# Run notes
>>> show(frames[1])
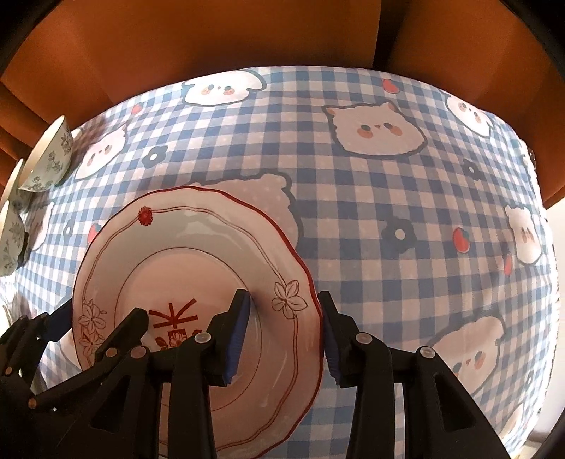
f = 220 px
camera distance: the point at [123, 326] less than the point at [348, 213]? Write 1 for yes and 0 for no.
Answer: 1
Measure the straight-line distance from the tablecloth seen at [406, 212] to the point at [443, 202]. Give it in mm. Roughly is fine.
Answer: 45 mm.
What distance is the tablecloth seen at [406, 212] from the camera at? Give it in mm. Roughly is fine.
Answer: 146 mm.
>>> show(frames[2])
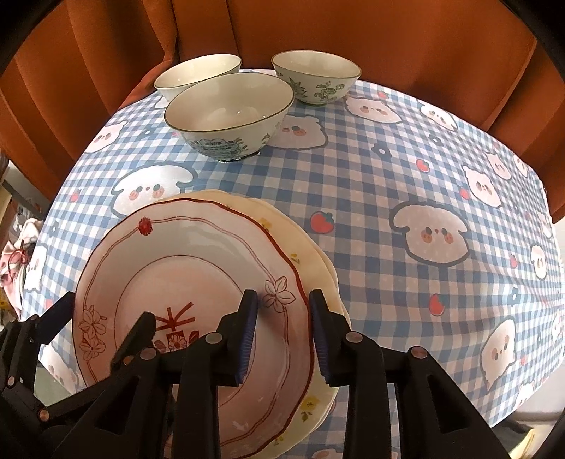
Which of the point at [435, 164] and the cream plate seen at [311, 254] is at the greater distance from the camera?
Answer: The point at [435, 164].
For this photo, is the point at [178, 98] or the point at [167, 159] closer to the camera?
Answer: The point at [178, 98].
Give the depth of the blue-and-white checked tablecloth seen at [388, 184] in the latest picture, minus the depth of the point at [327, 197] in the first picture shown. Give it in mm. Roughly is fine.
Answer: 66 mm.
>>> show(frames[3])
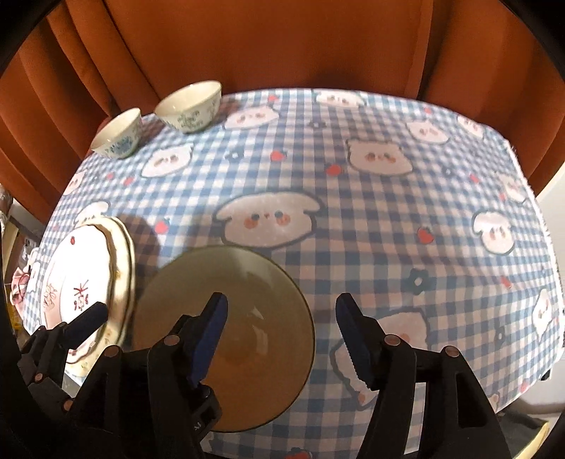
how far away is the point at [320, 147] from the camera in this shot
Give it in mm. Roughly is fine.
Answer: 287 mm.
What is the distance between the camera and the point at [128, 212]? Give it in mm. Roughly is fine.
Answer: 264 mm.
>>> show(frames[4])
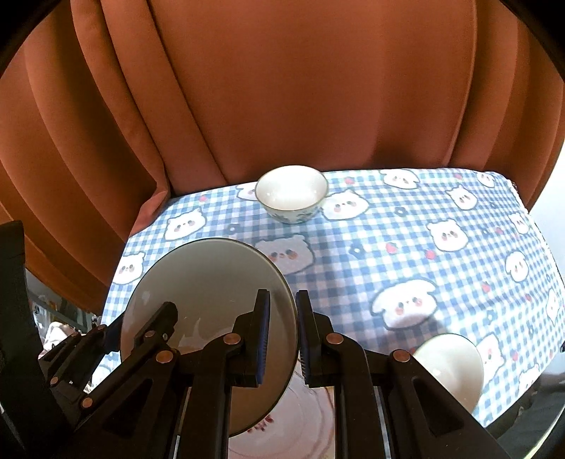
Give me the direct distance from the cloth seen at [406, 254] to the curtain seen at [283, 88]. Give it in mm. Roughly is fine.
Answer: 359 mm.
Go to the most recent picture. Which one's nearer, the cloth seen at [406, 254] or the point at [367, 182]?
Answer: The cloth seen at [406, 254].
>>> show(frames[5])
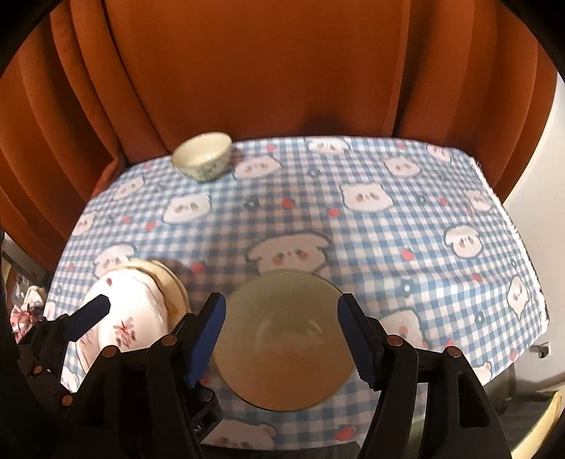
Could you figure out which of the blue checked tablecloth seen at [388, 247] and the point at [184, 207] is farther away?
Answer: The point at [184, 207].
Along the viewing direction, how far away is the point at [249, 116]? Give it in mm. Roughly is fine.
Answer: 439 mm.
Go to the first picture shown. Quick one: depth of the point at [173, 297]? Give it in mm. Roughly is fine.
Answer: 128 mm.
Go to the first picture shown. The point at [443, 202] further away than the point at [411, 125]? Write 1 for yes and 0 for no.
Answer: 0
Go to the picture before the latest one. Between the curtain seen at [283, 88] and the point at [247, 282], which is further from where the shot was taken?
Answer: The curtain seen at [283, 88].
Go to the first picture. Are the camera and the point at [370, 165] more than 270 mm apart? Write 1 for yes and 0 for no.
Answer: 0
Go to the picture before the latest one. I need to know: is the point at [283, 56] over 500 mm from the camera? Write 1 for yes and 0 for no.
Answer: 0
